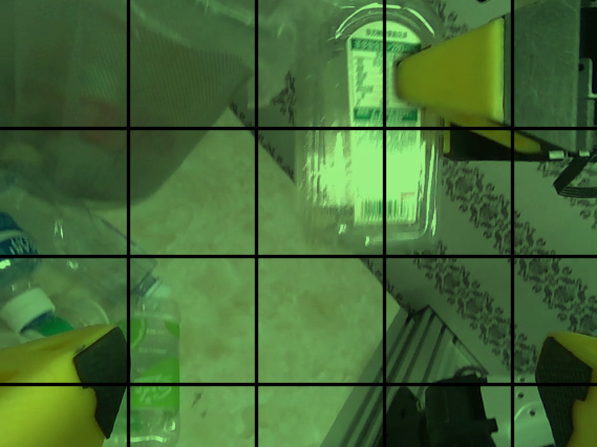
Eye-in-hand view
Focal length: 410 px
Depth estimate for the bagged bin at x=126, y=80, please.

333 millimetres

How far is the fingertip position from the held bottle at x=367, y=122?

91 millimetres

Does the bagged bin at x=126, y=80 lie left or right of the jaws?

left

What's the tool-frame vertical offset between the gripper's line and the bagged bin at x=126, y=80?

12 millimetres up

